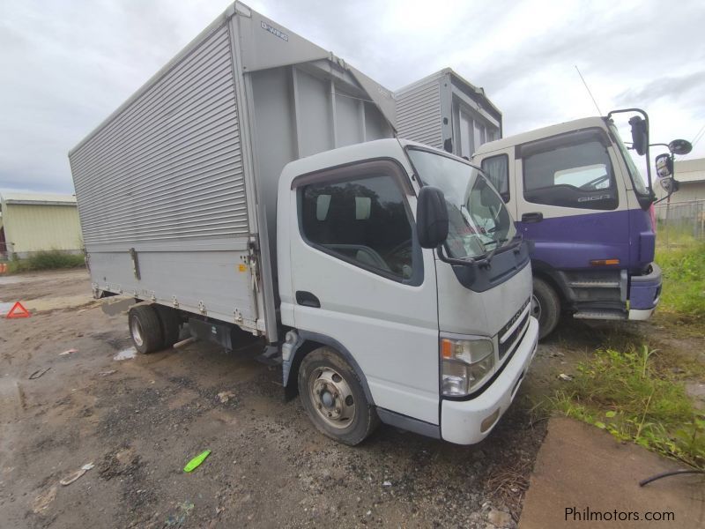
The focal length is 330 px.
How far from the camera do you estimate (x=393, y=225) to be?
2092 mm

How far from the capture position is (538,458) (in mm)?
2260

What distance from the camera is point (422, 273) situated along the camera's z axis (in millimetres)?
1904

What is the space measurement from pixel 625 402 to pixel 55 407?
5.71 meters

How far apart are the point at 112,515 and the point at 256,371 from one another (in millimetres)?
2024

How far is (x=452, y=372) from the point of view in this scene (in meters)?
1.87

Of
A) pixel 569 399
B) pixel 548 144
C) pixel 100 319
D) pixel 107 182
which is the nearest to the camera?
pixel 569 399

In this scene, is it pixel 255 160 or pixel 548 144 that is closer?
pixel 255 160

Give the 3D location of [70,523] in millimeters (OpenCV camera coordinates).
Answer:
(-1830, 1676, 2105)

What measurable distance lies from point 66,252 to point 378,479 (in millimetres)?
27958

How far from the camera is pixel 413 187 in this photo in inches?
76.7

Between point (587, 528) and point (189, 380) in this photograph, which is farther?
point (189, 380)

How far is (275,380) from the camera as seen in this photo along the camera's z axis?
12.6ft

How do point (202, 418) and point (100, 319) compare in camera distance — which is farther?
point (100, 319)

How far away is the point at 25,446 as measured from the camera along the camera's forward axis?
2961 mm

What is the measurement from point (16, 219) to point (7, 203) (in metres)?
1.08

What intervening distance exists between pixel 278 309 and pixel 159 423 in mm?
1722

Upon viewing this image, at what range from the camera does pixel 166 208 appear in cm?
358

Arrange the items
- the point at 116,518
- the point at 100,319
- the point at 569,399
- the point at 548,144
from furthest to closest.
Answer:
the point at 100,319 > the point at 548,144 > the point at 569,399 > the point at 116,518

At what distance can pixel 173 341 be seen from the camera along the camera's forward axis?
4.91 m

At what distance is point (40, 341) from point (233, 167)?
6.50m

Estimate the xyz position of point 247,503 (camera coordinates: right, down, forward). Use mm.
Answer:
(-692, 1573, 2137)

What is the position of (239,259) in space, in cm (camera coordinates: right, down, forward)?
(-96, -4, 277)
